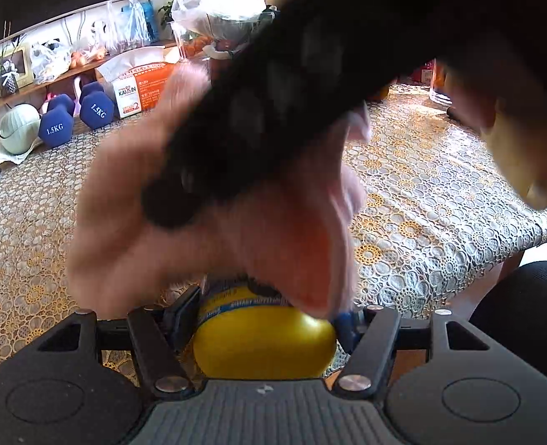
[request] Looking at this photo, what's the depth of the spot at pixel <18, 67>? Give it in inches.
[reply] Looks like 46.2 inches.
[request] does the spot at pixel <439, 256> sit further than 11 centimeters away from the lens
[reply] yes
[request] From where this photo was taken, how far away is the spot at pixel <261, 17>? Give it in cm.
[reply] Its depth is about 50.9 centimeters.
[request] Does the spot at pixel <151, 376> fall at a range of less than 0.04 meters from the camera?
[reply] no
